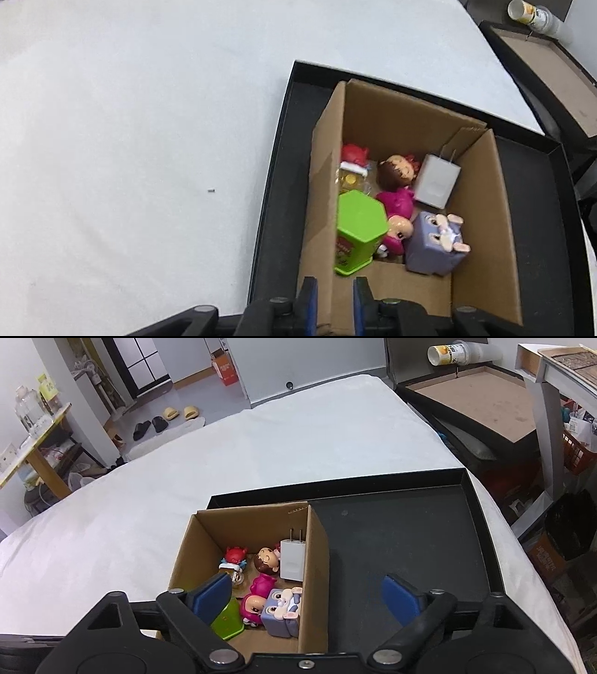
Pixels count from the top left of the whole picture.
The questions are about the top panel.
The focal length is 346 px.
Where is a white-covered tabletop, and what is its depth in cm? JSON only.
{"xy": [134, 125], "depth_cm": 32.0}
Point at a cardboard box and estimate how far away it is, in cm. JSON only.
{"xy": [480, 227], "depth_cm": 29.6}
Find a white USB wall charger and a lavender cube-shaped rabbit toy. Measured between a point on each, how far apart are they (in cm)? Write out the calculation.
White USB wall charger: pixel (438, 184), depth ≈ 33.6 cm
Lavender cube-shaped rabbit toy: pixel (436, 248), depth ≈ 28.9 cm
Difference in the image plane ≈ 5.9 cm
Depth difference = 33.6 - 28.9 = 4.7 cm
Total distance = sqrt(difference in the image plane^2 + depth difference^2) = sqrt(5.9^2 + 4.7^2) = 7.5 cm
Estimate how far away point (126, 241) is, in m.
0.266
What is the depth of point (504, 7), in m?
0.750
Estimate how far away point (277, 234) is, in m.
0.309
